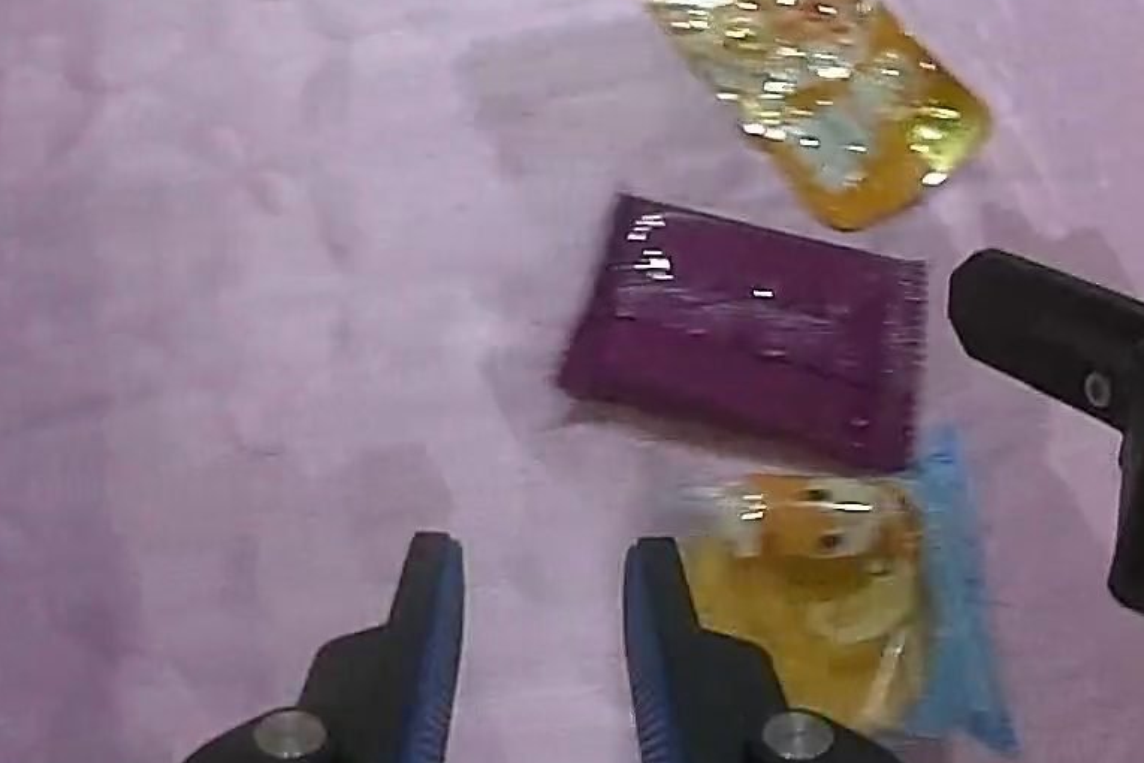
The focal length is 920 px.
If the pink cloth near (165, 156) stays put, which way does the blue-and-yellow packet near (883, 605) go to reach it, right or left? left
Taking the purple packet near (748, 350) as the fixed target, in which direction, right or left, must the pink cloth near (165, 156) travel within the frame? right
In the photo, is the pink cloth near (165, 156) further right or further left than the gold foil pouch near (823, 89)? left
